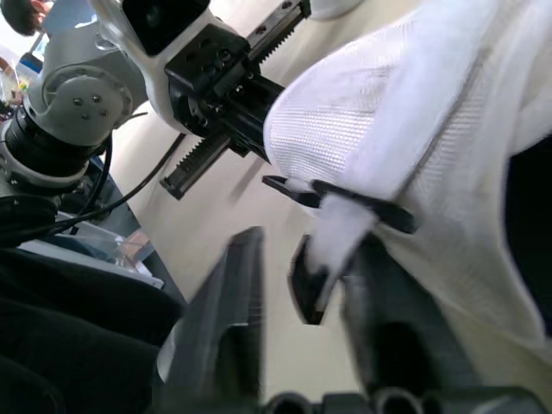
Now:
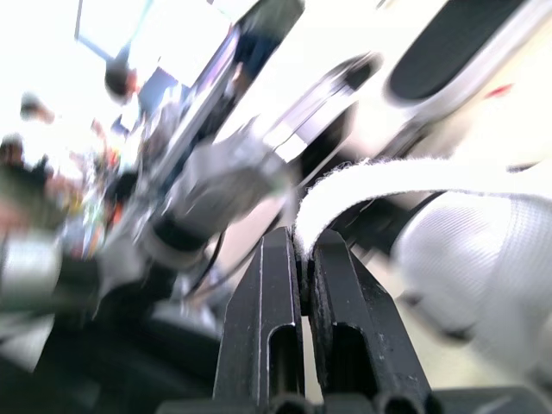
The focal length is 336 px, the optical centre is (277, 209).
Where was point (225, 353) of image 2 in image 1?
on the gripper
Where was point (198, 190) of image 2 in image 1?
[53, 69]
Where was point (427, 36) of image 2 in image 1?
out of view
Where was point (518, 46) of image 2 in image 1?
out of view
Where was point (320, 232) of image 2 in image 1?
moved
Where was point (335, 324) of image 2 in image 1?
on the gripper
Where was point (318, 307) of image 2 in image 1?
on the gripper
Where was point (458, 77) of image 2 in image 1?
out of view
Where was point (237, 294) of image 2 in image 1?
on the gripper
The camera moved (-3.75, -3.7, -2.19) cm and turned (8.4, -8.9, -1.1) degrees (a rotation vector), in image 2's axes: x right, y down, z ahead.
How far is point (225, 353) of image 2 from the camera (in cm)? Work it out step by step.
Match in image 1: it moves with the camera, so can't triangulate
Depth ≈ 5.8 cm
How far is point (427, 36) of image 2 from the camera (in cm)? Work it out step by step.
Match in image 1: out of view, so can't triangulate
Depth ≈ 27.2 cm
